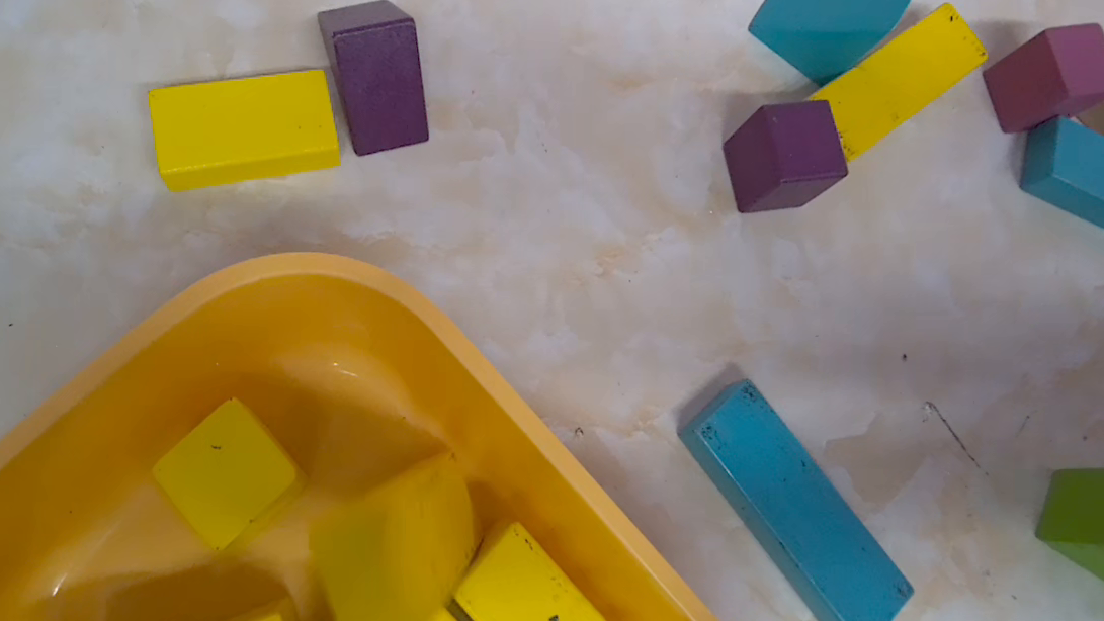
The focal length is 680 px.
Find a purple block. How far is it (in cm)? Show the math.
Pixel: (364, 32)
Opposite edges: (336, 85), (420, 65)
Span in pixels = √((420 − 336)² + (85 − 65)²) = 86 px
Real span ≈ 3.0 cm
Depth = focal length × real span ÷ span in pixels = 680 × 3.0 ÷ 86 = 23.7 cm
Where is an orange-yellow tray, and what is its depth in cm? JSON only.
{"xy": [48, 563], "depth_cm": 19.9}
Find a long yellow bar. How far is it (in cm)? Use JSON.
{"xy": [877, 96], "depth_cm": 27.7}
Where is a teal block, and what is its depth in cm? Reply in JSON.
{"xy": [823, 24], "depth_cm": 27.5}
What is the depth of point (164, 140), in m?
0.227
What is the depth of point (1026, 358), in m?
0.280
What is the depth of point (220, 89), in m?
0.233
